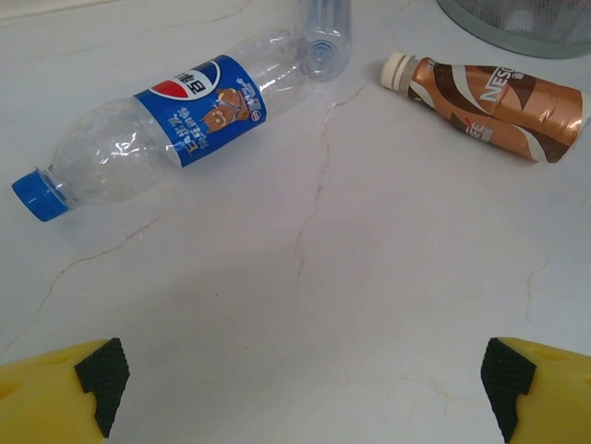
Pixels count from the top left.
What sign is the bottle near x=132, y=141's horizontal offset from centre if rightward counts as positive, positive or negative?
Negative
If the bottle near x=132, y=141 were removed, would the number of items to the right of the gripper, from the camera's view, go down?
No
